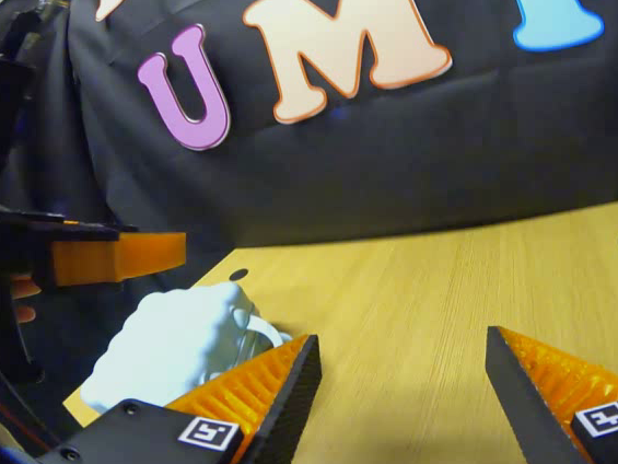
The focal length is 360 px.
Q: Find out if the spot at pixel 120,187 is farther than 78 inches from the camera
A: No
Q: Find how much deeper the spot at pixel 326,288 is than the spot at pixel 447,66 in this image. Measure in inches.
A: 6.9 inches
Q: How much farther than the spot at pixel 526,95 is the spot at pixel 259,293 from the camera? Measure in inches.
A: 11.2 inches
Q: Estimate how far from the lens the spot at pixel 363,348 is. Measure in inches.
A: 18.8 inches
